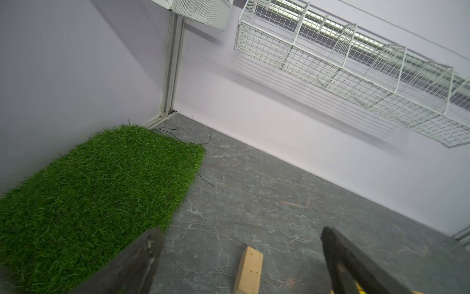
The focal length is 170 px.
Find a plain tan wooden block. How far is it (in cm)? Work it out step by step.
Position in the image: (248, 275)
Edges: (238, 269), (260, 274)
Size in the image = √((260 - 238)² + (274 - 269)²) = 23 px
True size ≈ 3.4 cm
Depth = focal length · true size / size in the image = 170 · 3.4 / 23 = 25.1 cm
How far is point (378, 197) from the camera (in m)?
0.605
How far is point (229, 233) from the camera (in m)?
0.314
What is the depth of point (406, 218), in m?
0.585
